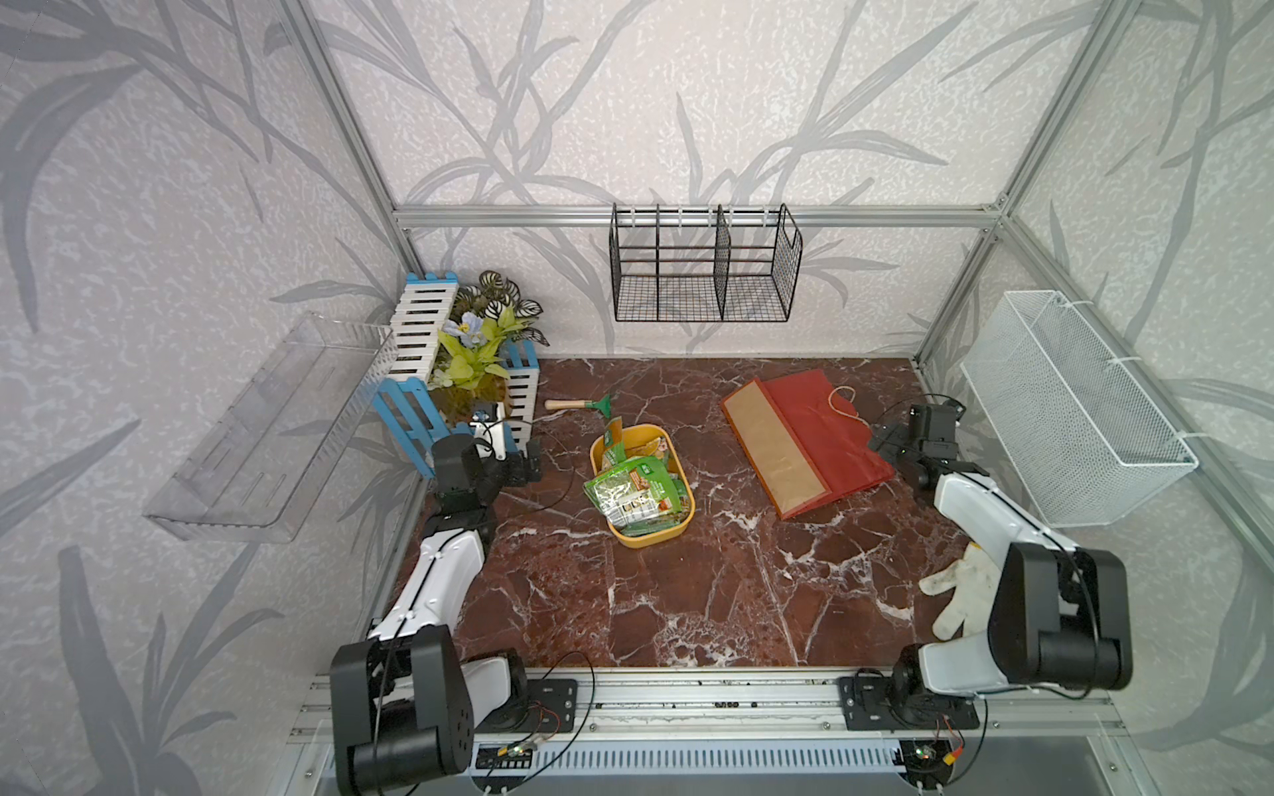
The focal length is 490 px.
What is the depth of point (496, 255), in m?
1.051
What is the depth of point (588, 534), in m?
0.936
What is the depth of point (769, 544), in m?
0.926
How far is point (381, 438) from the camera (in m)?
0.966
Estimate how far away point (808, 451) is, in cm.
99.7
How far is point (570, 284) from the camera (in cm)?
111.4
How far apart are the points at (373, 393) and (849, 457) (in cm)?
87.5
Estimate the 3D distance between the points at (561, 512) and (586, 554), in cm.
10.2
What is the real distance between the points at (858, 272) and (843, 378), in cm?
25.4
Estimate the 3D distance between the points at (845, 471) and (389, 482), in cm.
92.9
